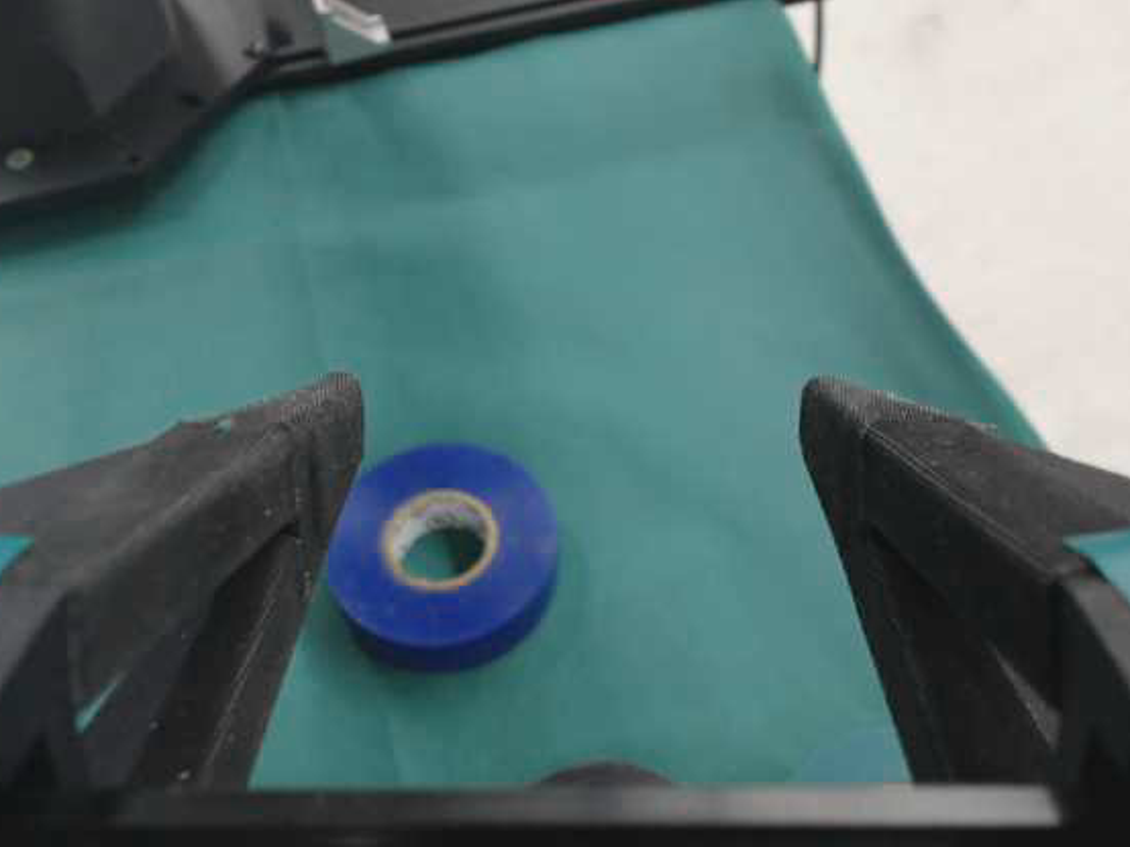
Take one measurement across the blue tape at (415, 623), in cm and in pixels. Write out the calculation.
Physical span ≈ 7.7 cm
Edge pixels: (441, 445), (441, 670)
Span in pixels = 670 - 445 = 225 px
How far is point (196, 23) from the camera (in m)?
0.59
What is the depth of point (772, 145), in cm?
55.4
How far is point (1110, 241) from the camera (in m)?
1.58
